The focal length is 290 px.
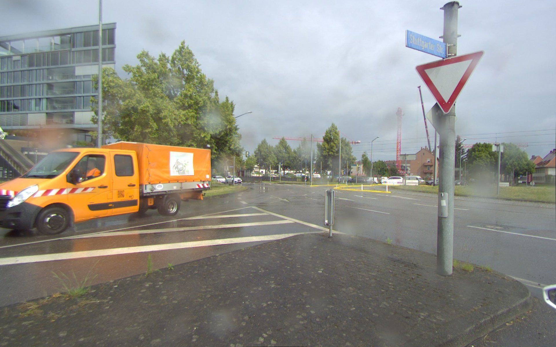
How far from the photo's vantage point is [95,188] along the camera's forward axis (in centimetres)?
797

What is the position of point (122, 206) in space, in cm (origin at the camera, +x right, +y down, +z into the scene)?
(-481, 90, 868)

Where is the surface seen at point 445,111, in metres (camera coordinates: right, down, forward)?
(2.36, -0.88, 4.07)

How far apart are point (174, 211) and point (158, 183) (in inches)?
56.9

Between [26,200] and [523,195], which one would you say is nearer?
[26,200]

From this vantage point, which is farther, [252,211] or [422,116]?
[252,211]

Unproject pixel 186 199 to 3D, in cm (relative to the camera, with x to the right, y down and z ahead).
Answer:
(-368, 92, 1124)

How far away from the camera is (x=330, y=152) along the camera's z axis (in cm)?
7427

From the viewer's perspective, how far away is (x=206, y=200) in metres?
12.1

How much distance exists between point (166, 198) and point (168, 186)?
2.31 ft

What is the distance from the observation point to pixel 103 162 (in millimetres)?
8015

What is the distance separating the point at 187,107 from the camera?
75.2ft

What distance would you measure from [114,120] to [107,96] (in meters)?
1.50

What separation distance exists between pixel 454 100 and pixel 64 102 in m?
76.7

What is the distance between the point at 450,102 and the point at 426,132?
0.52 meters

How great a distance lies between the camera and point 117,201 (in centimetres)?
851

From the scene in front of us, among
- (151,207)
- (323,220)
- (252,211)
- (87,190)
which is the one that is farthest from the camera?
(252,211)

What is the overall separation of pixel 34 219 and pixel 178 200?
424 cm

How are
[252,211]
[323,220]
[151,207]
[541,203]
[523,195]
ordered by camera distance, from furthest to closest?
[523,195]
[541,203]
[252,211]
[151,207]
[323,220]

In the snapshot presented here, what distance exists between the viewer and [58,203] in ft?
23.7

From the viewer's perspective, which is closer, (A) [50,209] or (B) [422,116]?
(B) [422,116]

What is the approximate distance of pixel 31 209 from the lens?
284 inches

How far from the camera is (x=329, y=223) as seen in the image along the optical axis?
632 cm
